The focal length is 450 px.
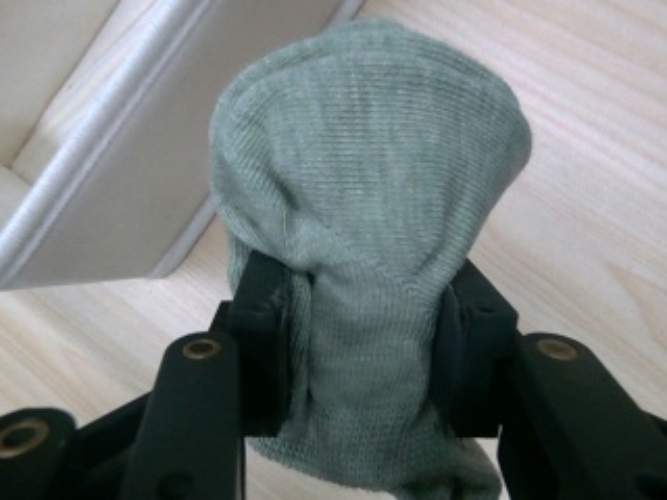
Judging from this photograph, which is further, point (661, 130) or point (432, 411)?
point (661, 130)

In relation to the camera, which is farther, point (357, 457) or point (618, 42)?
point (618, 42)

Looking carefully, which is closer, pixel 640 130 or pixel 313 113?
pixel 313 113

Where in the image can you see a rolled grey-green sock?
(369,198)

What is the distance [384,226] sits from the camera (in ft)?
0.270

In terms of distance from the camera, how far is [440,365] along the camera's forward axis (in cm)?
8.3

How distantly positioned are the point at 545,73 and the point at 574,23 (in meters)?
0.026

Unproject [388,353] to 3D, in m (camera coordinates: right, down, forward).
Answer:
(0.010, 0.019, 0.083)

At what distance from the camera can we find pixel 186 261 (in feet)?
0.760

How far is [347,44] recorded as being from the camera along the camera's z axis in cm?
7.9

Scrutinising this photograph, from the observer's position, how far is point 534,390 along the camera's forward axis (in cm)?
6.5

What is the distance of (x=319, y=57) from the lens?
0.079 meters

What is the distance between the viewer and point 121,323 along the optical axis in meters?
0.234

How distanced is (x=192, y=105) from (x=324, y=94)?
0.313ft

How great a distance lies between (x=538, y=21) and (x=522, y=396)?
20.7 centimetres

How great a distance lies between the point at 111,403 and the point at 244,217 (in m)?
0.197

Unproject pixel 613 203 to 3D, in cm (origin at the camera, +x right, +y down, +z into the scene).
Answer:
(12.7, -2.1, 21.0)

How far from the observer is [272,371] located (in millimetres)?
76
